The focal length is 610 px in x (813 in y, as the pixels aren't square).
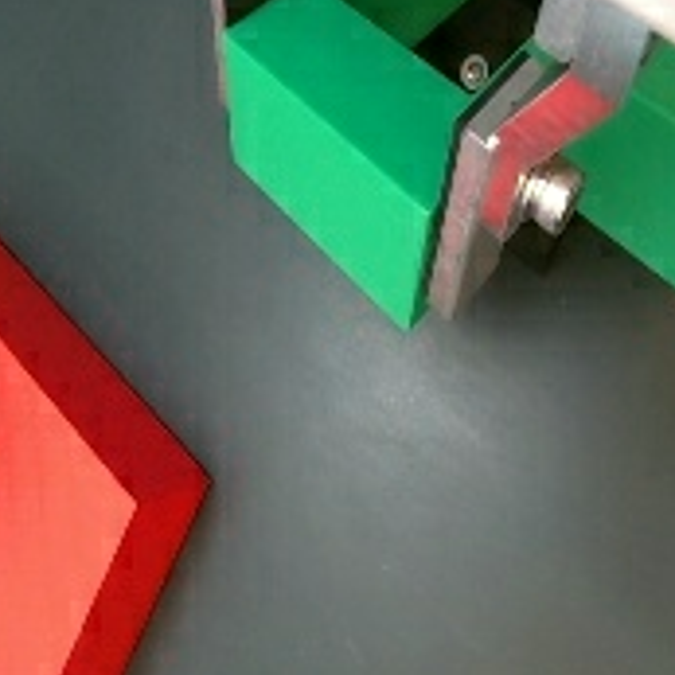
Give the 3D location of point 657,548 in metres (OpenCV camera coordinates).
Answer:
(0.103, 0.051, 0.203)

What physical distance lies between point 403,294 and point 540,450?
0.096 metres

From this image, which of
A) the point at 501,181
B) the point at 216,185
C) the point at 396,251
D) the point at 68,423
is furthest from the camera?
the point at 216,185

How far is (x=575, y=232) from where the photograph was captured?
21.3 centimetres

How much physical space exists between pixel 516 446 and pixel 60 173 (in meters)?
0.221

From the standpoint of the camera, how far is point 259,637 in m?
0.243

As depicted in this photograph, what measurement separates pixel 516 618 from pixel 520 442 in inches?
1.76

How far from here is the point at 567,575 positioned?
21.1cm

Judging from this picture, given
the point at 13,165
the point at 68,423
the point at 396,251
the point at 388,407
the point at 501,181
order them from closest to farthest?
the point at 501,181, the point at 396,251, the point at 68,423, the point at 388,407, the point at 13,165

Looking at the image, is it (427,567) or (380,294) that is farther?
(427,567)

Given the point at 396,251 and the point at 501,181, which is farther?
the point at 396,251

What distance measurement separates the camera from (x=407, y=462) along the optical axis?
0.228 metres

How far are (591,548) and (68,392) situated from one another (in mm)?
188

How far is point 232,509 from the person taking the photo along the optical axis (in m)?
0.248

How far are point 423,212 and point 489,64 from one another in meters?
0.109

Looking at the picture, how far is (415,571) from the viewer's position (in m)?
0.226

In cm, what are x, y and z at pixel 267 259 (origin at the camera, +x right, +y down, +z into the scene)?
(-2.9, -2.4, 24.7)

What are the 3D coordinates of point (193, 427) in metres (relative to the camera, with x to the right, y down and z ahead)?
(-0.060, 0.028, 0.254)

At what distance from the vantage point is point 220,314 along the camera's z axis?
0.252 metres

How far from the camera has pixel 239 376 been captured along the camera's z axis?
0.816ft

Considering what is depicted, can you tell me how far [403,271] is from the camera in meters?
0.140

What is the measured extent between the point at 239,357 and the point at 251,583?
0.067 m
